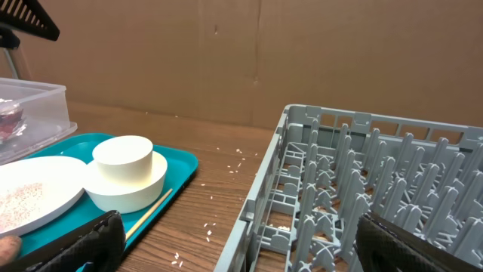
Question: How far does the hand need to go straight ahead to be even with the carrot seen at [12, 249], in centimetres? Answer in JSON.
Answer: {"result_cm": 11.5}

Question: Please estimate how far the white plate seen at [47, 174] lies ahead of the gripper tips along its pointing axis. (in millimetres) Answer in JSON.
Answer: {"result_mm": 268}

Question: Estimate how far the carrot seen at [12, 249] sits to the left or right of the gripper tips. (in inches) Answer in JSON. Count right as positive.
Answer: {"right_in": -9.7}

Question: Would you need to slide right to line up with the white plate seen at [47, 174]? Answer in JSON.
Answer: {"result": false}

